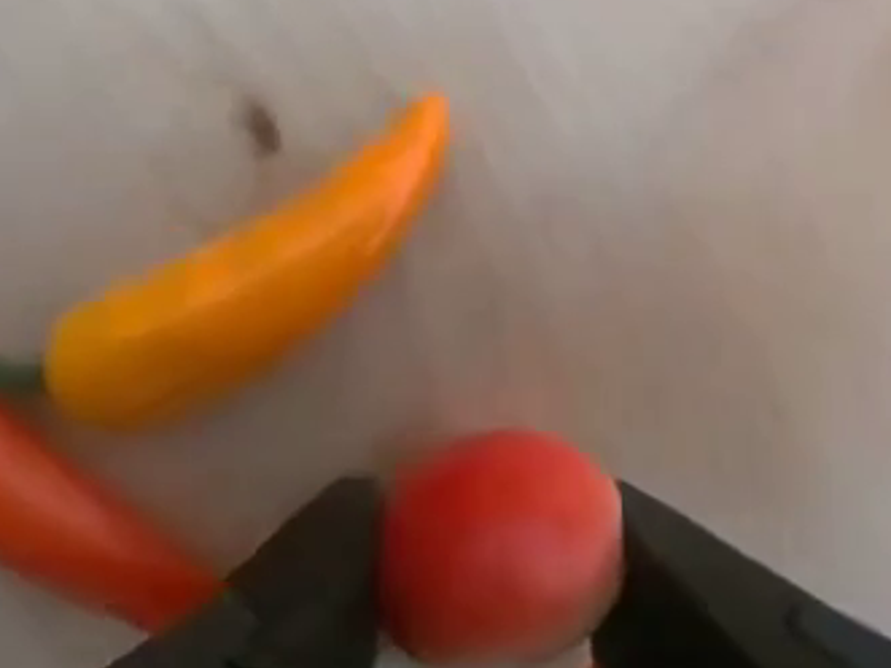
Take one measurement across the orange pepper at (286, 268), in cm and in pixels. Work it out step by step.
Real size ≈ 4.5 cm
Edge pixels: (55, 405), (433, 182)
Size in pixels = √((433 − 55)² + (405 − 182)²) = 439 px
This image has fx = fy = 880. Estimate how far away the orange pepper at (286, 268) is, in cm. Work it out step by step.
Depth = focal length × real size ÷ size in pixels = 880 × 4.5 ÷ 439 = 9.0 cm
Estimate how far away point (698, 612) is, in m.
0.073
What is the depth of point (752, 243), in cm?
9.7
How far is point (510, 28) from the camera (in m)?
0.090
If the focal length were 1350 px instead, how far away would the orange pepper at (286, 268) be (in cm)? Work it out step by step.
Depth = focal length × real size ÷ size in pixels = 1350 × 4.5 ÷ 439 = 13.8 cm
